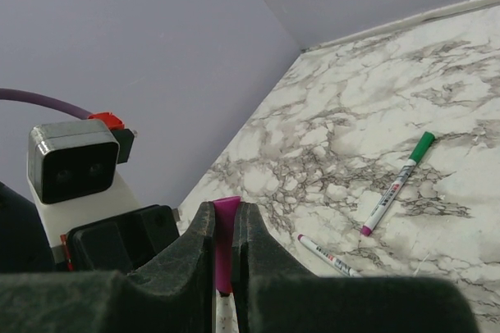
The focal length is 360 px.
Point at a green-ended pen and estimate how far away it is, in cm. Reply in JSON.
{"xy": [427, 139], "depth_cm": 39.6}
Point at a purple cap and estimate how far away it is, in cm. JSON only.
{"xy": [226, 204], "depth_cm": 13.6}
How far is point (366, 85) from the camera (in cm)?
57.2
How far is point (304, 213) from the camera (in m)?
0.47
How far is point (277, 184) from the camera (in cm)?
55.8
